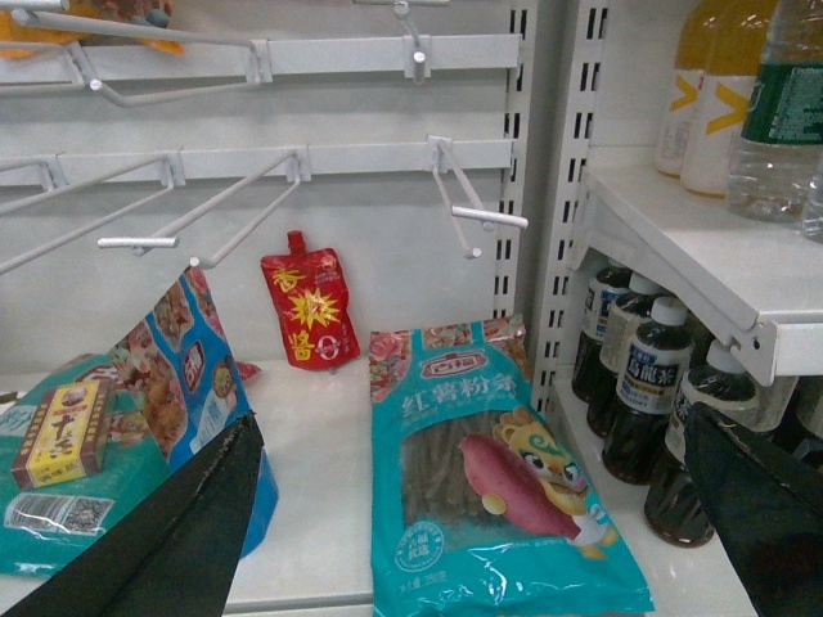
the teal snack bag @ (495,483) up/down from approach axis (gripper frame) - Down: 0.271m.
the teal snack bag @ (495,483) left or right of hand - Right.
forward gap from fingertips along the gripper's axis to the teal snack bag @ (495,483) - 0.231m.
